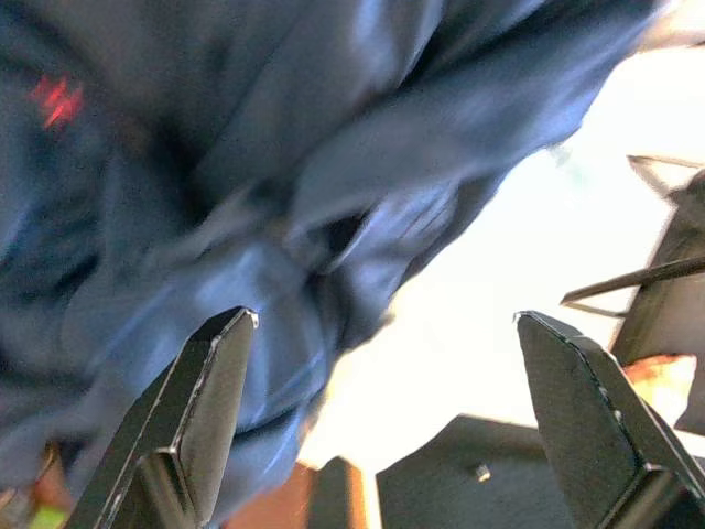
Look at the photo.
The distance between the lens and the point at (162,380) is 7.8 cm.
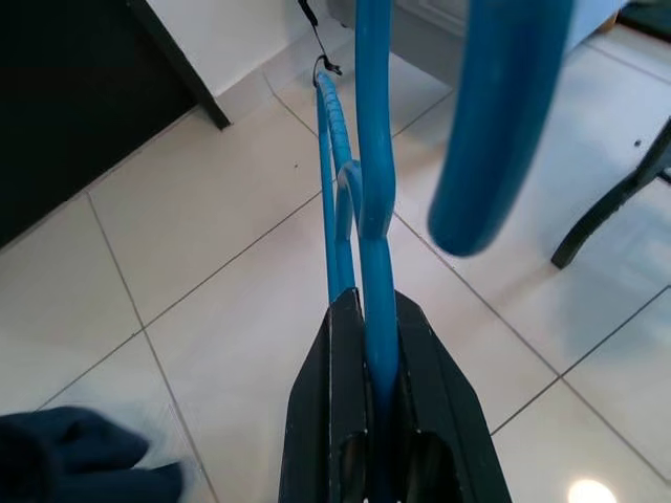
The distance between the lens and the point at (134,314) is 96.0 cm.
